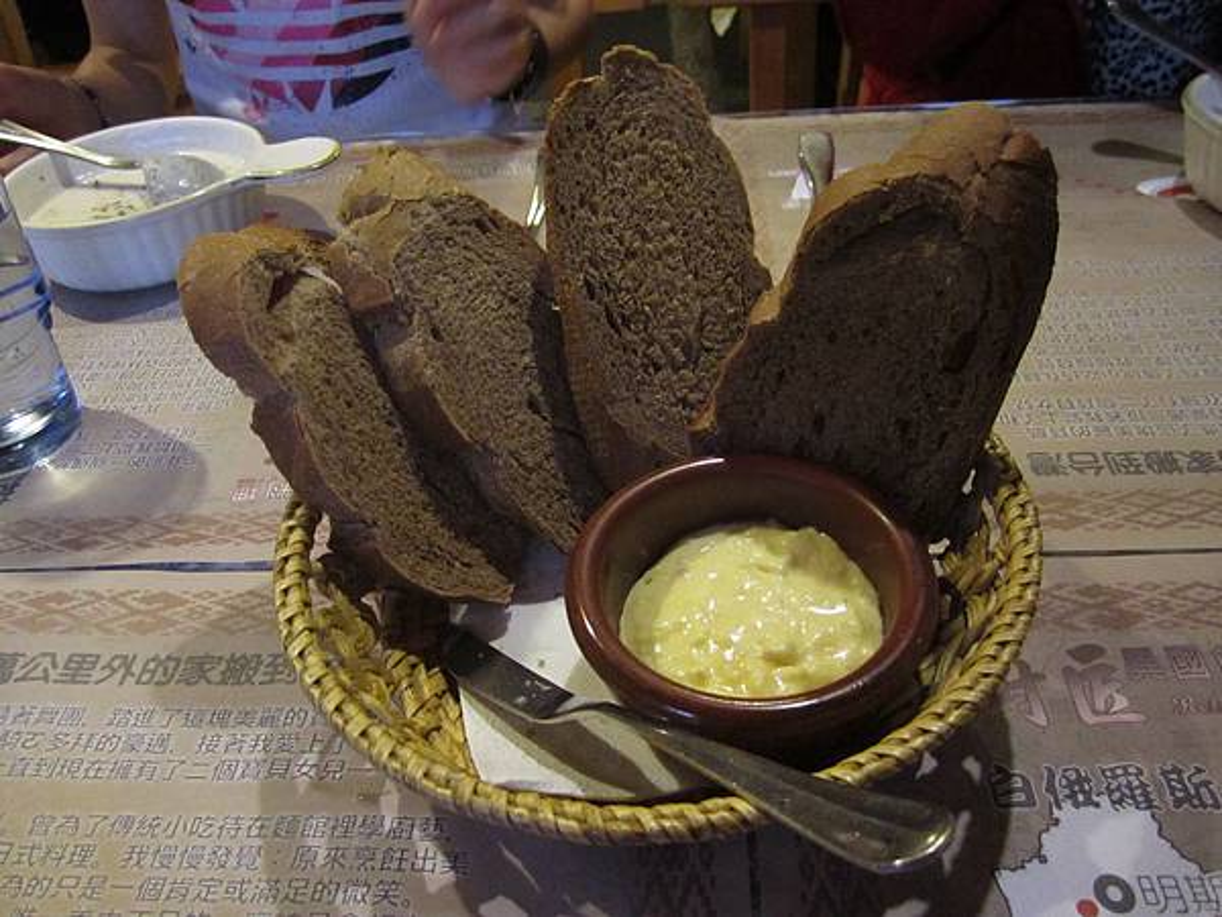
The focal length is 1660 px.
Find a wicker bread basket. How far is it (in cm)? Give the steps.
Location: (432, 712)
Opposite edges: (328, 712), (1019, 644)
Apparent size = sqrt((1019 - 328)^2 + (712 - 644)^2) = 694 px
Real size: about 17.8 cm
Depth = focal length * real size / apparent size = 1660 * 17.8 / 694 = 42.6 cm
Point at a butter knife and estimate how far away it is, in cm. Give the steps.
Location: (719, 763)
Opposite edges: (442, 653), (939, 848)
Apparent size = sqrt((939 - 442)^2 + (848 - 653)^2) = 534 px
Real size: about 12.1 cm
Depth = focal length * real size / apparent size = 1660 * 12.1 / 534 = 37.6 cm
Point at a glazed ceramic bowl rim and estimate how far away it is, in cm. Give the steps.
Location: (715, 706)
Opposite edges: (565, 587), (935, 604)
Apparent size = sqrt((935 - 565)^2 + (604 - 587)^2) = 370 px
Real size: about 9.4 cm
Depth = focal length * real size / apparent size = 1660 * 9.4 / 370 = 42.2 cm
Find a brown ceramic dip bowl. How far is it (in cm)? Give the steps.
Location: (756, 502)
Opposite edges: (577, 543), (923, 653)
Apparent size = sqrt((923 - 577)^2 + (653 - 543)^2) = 363 px
Real size: about 9.6 cm
Depth = focal length * real size / apparent size = 1660 * 9.6 / 363 = 43.9 cm
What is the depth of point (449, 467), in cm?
50.0
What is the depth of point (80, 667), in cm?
50.5
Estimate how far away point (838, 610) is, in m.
0.435
